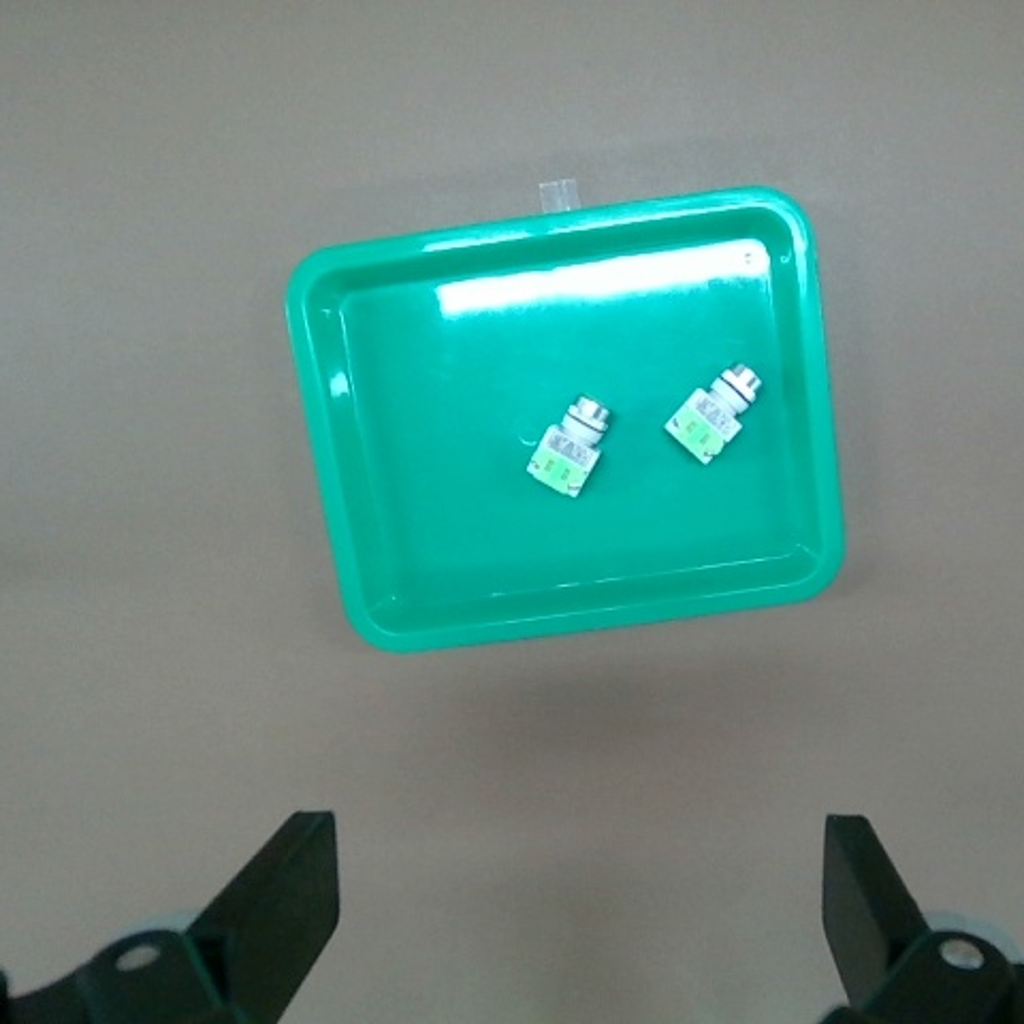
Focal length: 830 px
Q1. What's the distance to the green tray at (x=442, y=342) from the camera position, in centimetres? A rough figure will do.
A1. Around 54 centimetres.

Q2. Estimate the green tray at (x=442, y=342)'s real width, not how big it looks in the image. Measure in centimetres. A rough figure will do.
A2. Around 33 centimetres.

